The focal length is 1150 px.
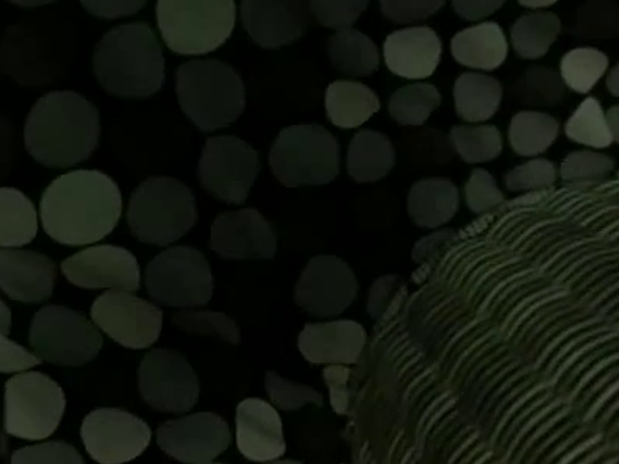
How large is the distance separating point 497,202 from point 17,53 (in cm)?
20.4

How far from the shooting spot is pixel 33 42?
393 millimetres

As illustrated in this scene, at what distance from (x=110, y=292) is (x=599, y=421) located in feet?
0.588

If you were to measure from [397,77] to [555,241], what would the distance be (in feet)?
0.282

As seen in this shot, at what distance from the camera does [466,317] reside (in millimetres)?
448

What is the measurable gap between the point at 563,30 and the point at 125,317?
0.654 feet

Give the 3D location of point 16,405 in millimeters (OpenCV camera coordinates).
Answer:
(-115, 69, 439)

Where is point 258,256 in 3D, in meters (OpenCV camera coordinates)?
(-0.021, 0.010, 0.454)

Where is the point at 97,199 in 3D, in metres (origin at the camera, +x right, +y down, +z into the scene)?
(-0.079, -0.012, 0.421)

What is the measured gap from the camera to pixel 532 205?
1.593 ft

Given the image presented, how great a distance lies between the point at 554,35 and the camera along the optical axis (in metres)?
0.465

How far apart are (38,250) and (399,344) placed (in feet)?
0.490

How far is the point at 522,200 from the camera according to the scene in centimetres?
48.7

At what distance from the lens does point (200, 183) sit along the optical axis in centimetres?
43.4

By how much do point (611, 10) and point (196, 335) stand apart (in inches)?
7.92

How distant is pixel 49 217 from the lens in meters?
0.417

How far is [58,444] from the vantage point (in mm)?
451

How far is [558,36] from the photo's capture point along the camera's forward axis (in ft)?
1.530
